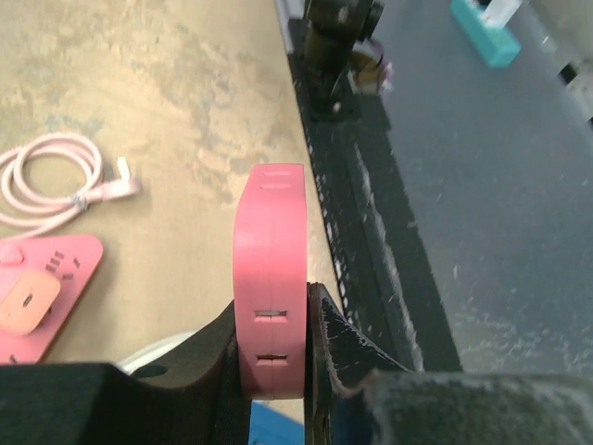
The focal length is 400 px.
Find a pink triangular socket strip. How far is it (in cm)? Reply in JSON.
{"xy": [271, 226], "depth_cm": 8.9}
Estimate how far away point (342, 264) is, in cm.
42.8
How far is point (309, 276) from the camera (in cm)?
41.5
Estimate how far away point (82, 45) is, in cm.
48.6
